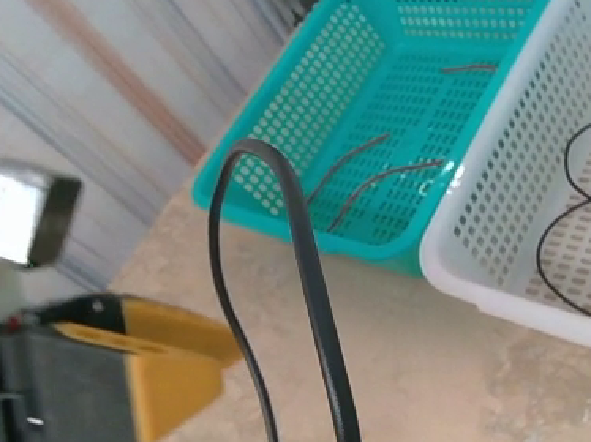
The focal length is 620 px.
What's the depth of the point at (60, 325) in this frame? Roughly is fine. 0.25 m.
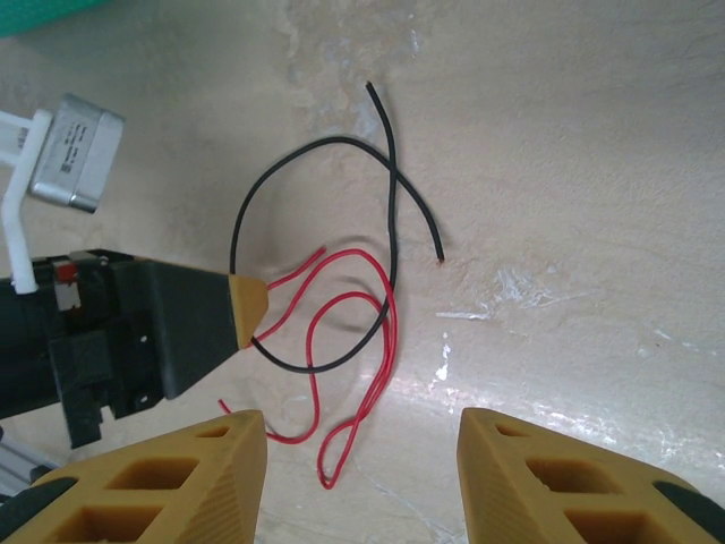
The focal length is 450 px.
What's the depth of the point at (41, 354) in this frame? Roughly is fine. 0.17 m.
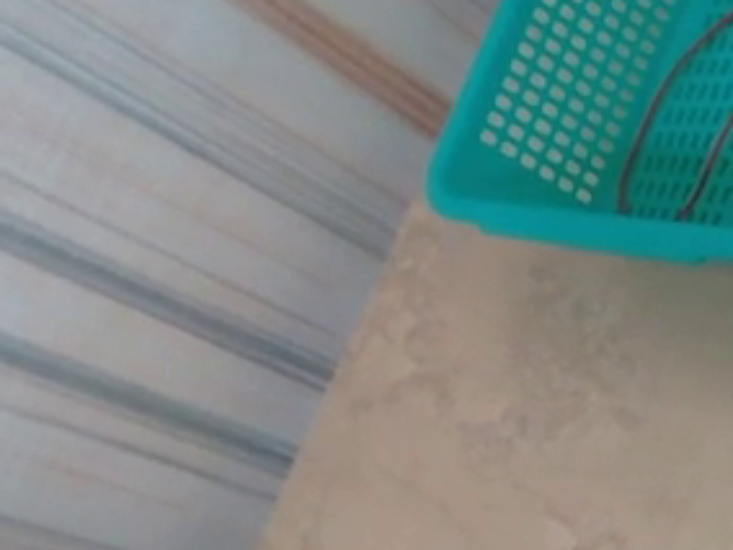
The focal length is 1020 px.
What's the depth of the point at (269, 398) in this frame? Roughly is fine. 0.79 m.
